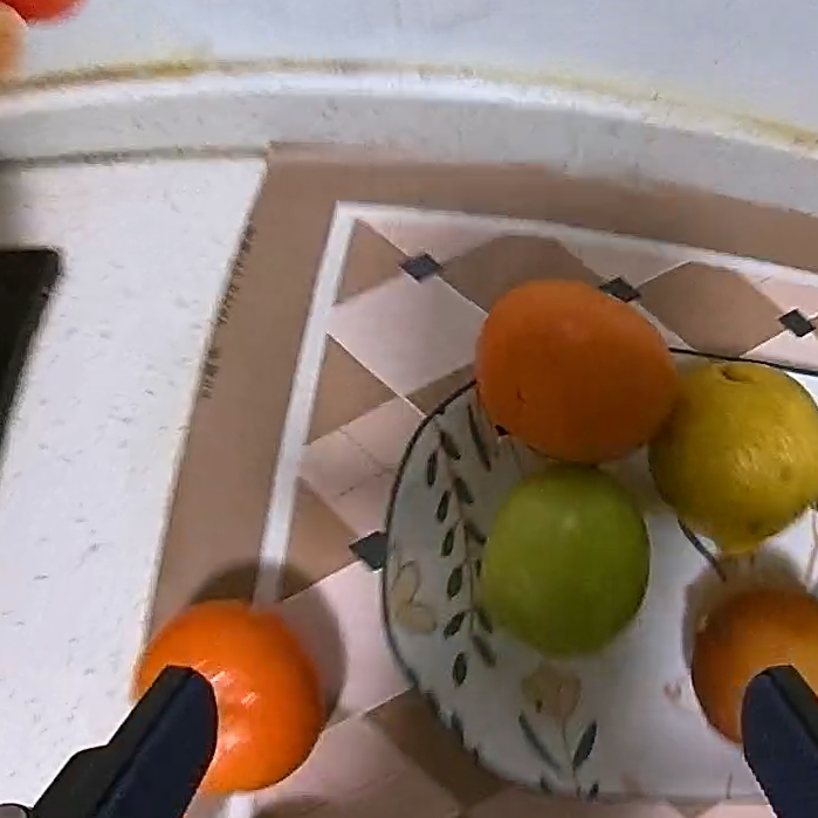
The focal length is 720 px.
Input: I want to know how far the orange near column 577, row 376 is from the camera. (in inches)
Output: Around 7.6 inches.
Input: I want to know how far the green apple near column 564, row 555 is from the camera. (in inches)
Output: Around 7.8 inches.
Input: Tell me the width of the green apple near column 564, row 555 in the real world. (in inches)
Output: roughly 1.9 inches
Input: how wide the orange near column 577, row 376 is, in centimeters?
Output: That'd be about 6.0 centimeters.
